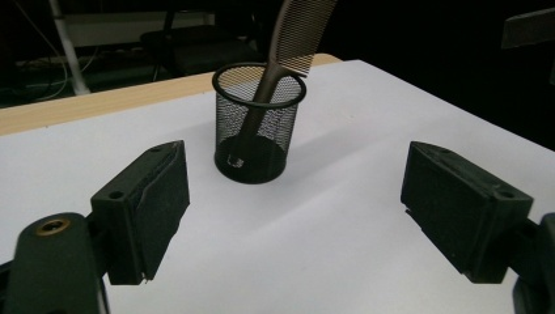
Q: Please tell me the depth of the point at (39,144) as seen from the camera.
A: 0.301 m
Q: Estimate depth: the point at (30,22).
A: 1.418 m
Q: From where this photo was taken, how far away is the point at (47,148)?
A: 0.299 m
